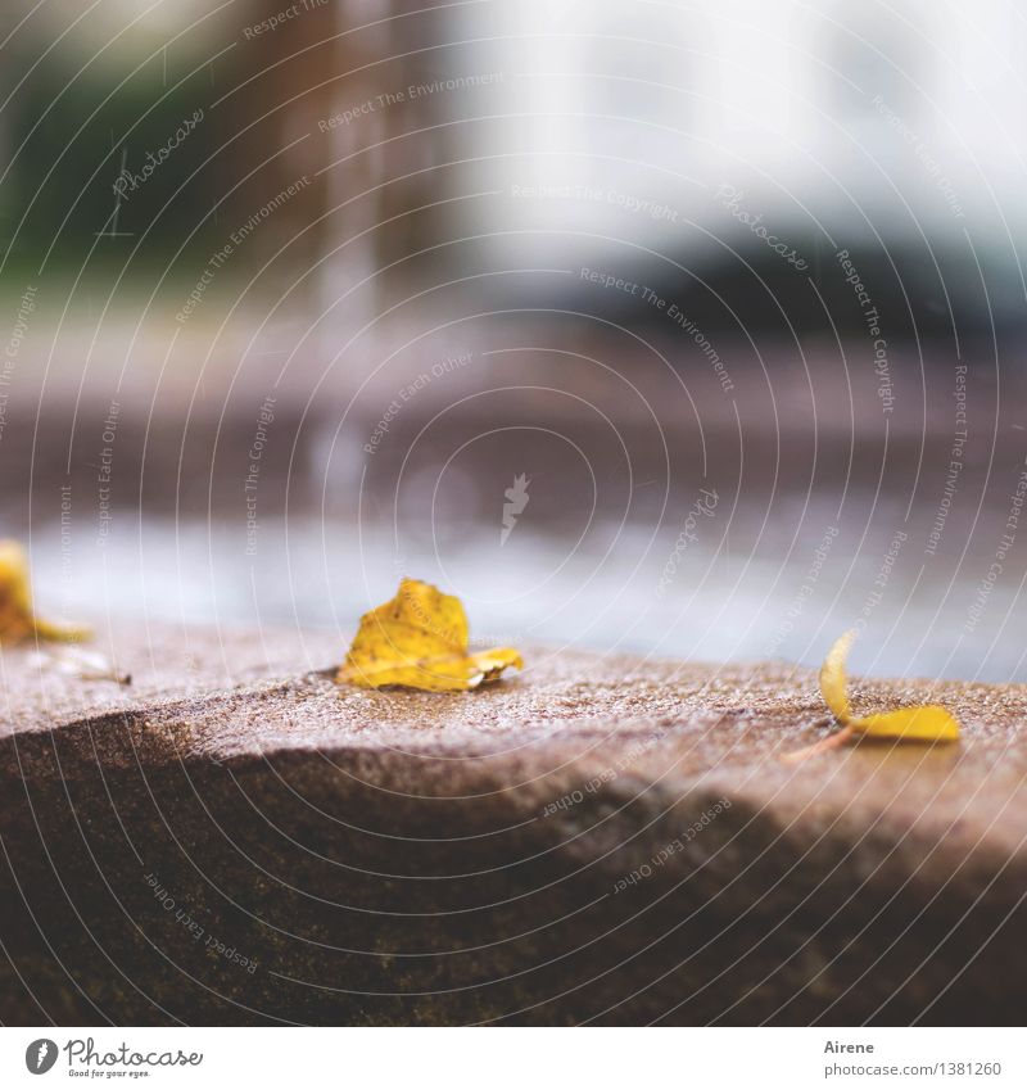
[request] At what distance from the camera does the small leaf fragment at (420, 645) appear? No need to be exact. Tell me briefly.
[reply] Roughly 14 inches.
